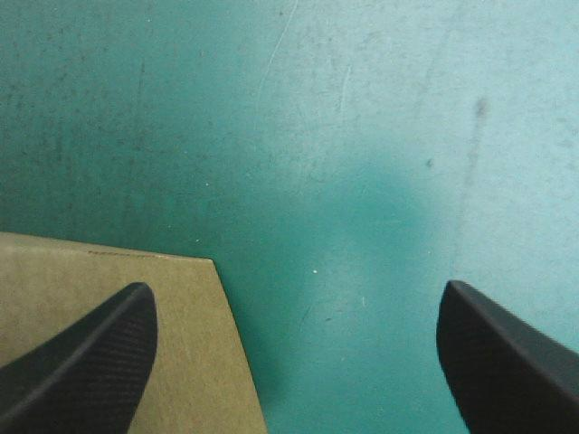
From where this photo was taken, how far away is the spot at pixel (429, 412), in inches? Roughly 10 inches
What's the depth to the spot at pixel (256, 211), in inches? Roughly 10 inches
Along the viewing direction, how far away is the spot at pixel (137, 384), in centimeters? Roughly 11 centimeters
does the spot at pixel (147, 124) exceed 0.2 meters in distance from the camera Yes
